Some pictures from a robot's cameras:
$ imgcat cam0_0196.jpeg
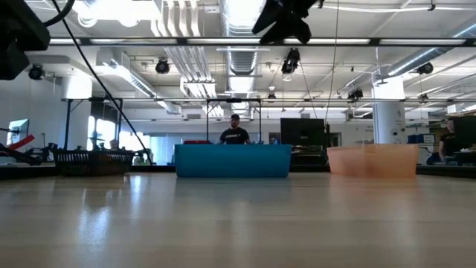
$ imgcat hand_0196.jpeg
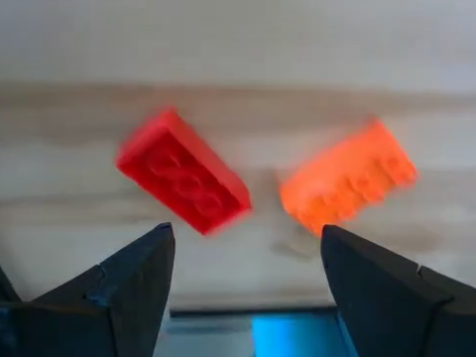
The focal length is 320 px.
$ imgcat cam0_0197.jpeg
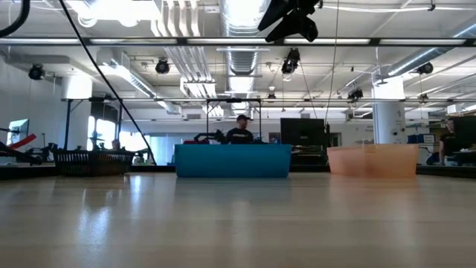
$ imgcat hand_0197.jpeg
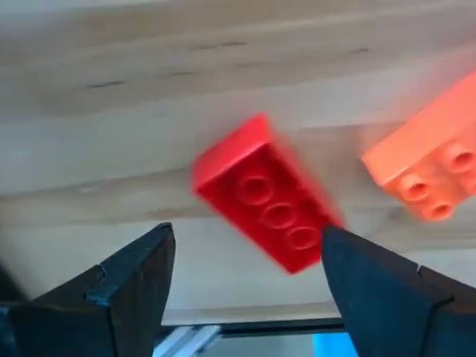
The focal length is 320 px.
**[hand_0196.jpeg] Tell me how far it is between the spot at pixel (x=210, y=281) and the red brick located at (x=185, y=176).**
12.0 centimetres

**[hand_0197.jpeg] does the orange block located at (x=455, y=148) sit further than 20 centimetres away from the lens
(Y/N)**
N

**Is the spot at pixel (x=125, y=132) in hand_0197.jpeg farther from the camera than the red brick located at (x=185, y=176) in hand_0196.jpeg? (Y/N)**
N

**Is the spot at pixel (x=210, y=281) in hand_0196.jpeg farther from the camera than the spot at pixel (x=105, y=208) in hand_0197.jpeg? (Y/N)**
Y

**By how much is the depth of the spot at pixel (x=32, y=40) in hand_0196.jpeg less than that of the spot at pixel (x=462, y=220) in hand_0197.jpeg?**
3.3 centimetres

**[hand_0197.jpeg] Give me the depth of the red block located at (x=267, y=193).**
11.3 centimetres

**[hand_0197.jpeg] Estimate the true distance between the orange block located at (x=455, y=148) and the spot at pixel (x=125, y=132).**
11.5 centimetres

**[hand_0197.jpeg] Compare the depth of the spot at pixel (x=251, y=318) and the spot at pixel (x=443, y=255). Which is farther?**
the spot at pixel (x=251, y=318)

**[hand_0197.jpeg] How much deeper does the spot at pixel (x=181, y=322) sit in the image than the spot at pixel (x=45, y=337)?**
16.4 centimetres

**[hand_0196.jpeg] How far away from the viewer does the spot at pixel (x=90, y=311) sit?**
5.2 centimetres

